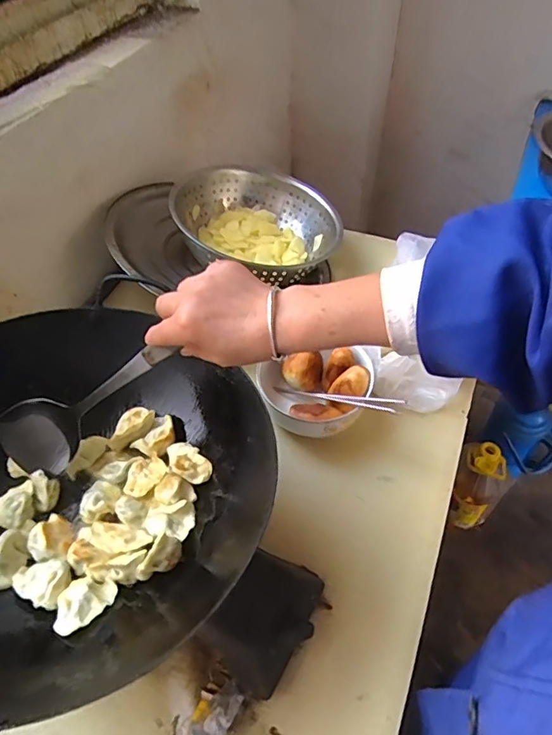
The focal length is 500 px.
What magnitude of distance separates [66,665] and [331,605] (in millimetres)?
314

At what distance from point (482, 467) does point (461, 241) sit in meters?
0.938

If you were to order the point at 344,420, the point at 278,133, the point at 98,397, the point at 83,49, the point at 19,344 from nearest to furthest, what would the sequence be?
1. the point at 98,397
2. the point at 19,344
3. the point at 344,420
4. the point at 83,49
5. the point at 278,133

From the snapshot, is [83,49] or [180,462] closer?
[180,462]

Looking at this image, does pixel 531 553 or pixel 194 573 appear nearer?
pixel 194 573

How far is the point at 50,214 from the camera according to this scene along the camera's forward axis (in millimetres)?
833

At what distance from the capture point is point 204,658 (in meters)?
0.599

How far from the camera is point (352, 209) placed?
1706 mm

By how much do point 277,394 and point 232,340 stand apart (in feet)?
1.328

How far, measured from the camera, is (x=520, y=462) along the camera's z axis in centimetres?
131.7

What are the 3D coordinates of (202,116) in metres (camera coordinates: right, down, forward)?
(-0.168, -0.572, 1.149)

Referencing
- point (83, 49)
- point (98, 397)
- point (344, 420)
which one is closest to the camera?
point (98, 397)

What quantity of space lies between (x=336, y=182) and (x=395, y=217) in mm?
333

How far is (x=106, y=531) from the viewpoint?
572mm

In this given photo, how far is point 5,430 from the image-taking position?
56.9cm

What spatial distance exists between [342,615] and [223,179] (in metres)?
0.807

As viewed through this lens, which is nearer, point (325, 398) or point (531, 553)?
point (325, 398)

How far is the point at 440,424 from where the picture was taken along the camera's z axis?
77.8 centimetres

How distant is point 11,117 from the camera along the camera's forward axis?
28.88 inches

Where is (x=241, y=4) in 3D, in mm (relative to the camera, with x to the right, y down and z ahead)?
(-77, -807, 1121)

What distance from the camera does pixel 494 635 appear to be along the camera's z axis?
20.03 inches

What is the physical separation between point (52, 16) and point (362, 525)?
3.255 ft

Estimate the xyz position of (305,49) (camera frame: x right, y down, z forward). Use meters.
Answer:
(0.079, -0.854, 1.353)
